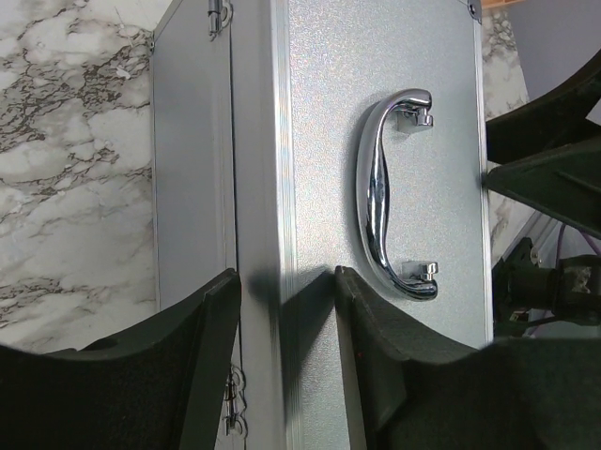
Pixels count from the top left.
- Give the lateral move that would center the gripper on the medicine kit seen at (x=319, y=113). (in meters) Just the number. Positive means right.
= +0.014
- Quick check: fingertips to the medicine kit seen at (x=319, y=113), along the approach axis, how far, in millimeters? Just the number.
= 45
